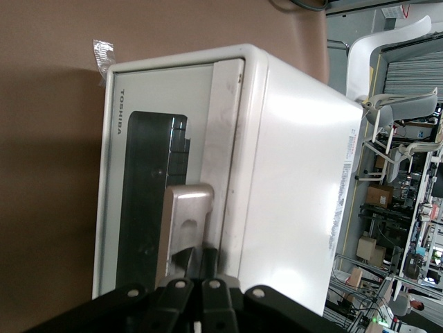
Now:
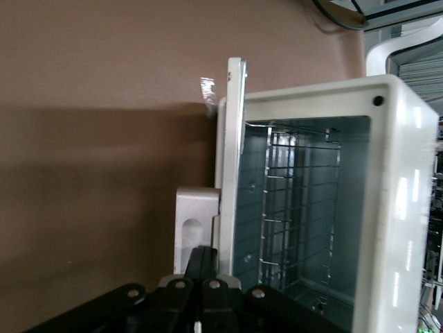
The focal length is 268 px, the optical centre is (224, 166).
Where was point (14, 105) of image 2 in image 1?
out of view
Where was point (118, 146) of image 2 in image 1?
out of view
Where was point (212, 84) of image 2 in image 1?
[110, 49]
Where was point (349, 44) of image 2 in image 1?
[309, 27]
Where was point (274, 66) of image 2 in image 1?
[207, 39]
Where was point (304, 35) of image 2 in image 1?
[253, 9]
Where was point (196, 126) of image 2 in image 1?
[87, 98]
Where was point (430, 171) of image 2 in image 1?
[342, 171]
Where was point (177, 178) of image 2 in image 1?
[55, 156]
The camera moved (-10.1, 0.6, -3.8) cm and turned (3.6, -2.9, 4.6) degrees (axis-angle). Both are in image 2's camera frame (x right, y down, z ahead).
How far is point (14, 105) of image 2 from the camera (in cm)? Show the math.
In image 1: out of view, so can't triangulate
Estimated depth ≈ 20.0 cm
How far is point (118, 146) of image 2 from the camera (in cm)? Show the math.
In image 1: out of view, so can't triangulate
Estimated depth ≈ 25.8 cm
